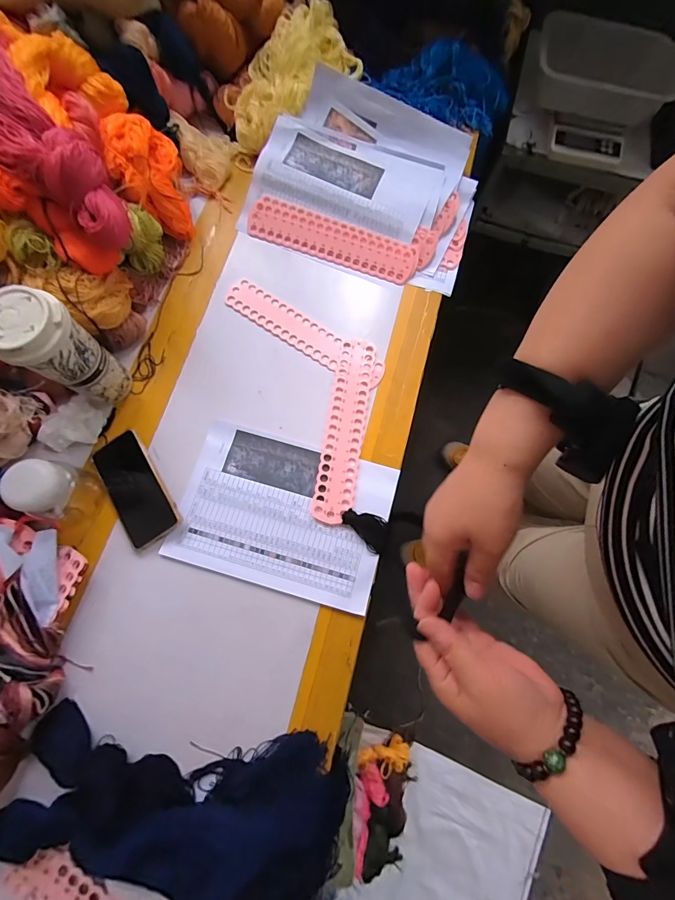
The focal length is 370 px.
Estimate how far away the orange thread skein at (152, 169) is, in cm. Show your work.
Opposite edges: (141, 116), (166, 233)
Actual size ≈ 19.1 cm
Apparent size = sqrt((166 - 141)^2 + (233 - 116)^2) = 120 px
Distance from the camera = focal length * actual size / apparent size = 370 * 19.1 / 120 = 58.9 cm
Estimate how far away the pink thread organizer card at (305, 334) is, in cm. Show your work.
Opposite edges: (228, 294), (383, 374)
Actual size ≈ 28.6 cm
Apparent size = sqrt((383 - 228)^2 + (374 - 294)^2) = 174 px
Distance from the camera = focal length * actual size / apparent size = 370 * 28.6 / 174 = 60.8 cm
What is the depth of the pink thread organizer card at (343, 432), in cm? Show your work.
Opposite edges: (364, 341), (323, 523)
Actual size ≈ 28.6 cm
Apparent size = sqrt((364 - 323)^2 + (523 - 341)^2) = 187 px
Distance from the camera = focal length * actual size / apparent size = 370 * 28.6 / 187 = 56.6 cm
